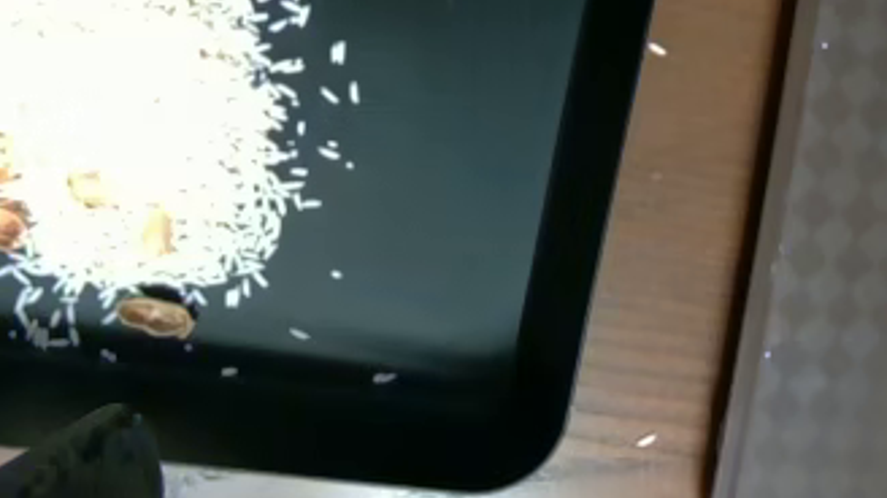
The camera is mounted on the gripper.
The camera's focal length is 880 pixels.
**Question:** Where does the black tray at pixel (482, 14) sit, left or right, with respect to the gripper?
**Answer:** left

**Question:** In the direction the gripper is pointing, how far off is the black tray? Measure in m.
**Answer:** 0.192

